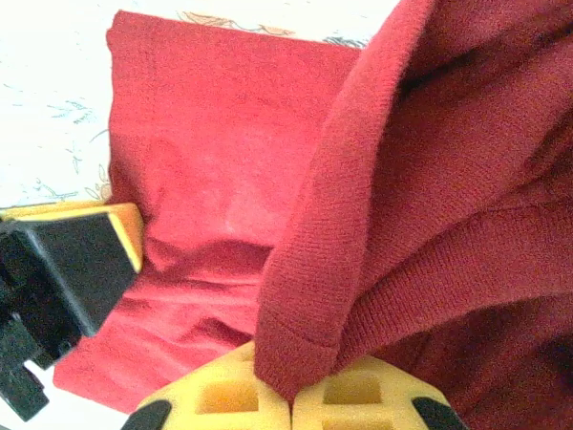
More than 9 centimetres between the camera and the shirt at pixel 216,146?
Yes
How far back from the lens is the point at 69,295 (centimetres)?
16.1
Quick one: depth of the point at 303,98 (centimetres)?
19.2
